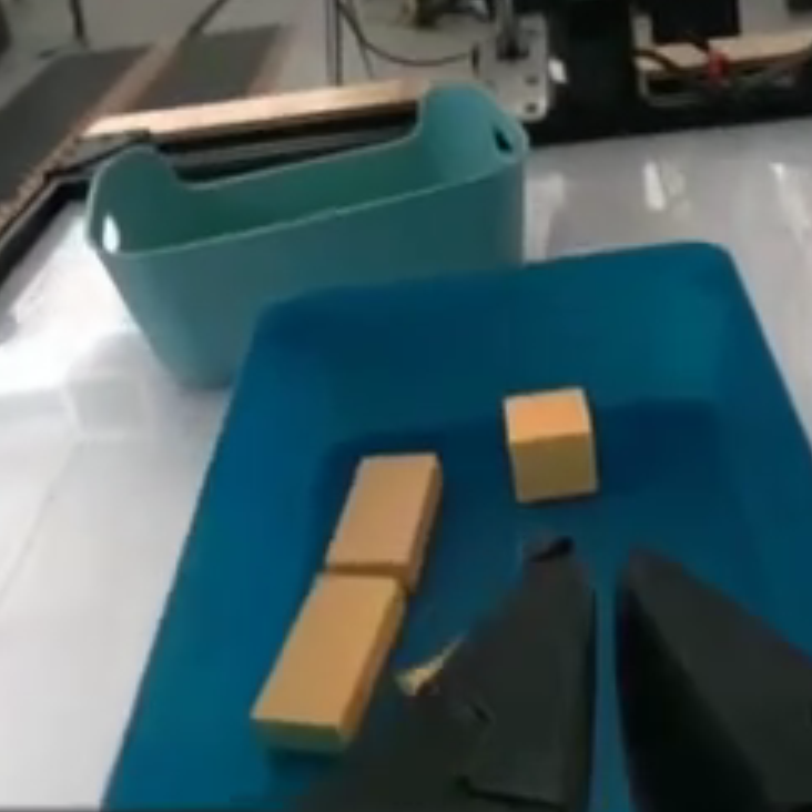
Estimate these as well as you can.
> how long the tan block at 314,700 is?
0.063 m or so.
